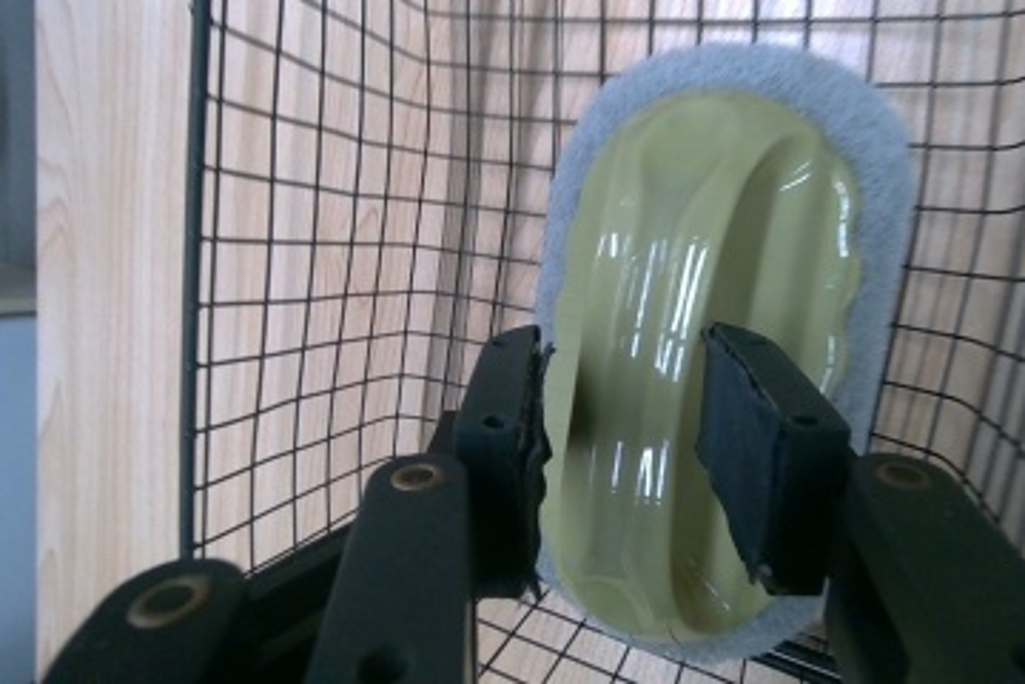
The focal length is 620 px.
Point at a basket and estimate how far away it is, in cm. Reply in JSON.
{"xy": [402, 286], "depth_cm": 19.5}
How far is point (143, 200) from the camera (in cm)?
24.0
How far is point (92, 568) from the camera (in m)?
0.289
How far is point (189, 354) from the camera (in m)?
0.119
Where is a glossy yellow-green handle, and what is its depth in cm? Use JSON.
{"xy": [713, 223], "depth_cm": 9.1}
